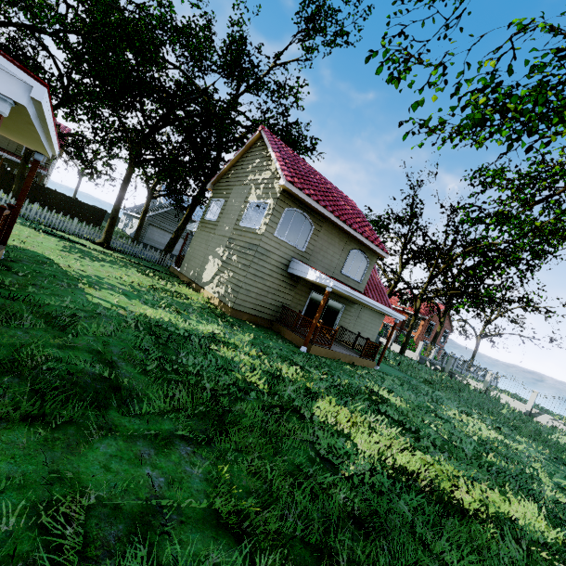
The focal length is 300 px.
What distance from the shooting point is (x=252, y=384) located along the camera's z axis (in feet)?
20.5

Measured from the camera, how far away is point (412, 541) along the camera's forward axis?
3443 mm

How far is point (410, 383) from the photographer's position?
14852 mm

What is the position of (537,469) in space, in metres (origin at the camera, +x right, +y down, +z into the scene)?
(7.85, 5.75, 9.00)

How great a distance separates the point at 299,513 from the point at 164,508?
1.44 meters

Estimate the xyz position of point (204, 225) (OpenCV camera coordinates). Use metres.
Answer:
(-4.87, -3.55, 18.57)

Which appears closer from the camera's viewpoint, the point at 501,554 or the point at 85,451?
the point at 85,451

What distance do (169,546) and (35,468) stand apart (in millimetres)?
1284

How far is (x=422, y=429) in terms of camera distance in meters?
8.21

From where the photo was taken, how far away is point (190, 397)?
180 inches

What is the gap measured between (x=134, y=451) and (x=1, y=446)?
3.51 feet

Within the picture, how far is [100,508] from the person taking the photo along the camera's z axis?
2328 millimetres

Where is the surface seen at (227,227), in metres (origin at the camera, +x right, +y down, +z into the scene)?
(-2.96, -2.97, 16.04)

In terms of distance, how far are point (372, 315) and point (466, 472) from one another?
600 inches

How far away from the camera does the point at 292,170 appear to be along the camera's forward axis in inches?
551

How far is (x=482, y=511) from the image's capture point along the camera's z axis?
4.89 metres

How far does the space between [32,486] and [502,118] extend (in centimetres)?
1096

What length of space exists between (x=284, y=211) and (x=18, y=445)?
39.7 ft

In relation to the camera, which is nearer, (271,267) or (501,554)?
(501,554)

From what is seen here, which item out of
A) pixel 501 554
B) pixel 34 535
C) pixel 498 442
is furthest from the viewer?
pixel 498 442

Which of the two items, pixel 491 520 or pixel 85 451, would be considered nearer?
pixel 85 451

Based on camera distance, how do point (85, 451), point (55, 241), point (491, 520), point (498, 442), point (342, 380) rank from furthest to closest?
point (55, 241) → point (498, 442) → point (342, 380) → point (491, 520) → point (85, 451)

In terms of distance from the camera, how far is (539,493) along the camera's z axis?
6973mm
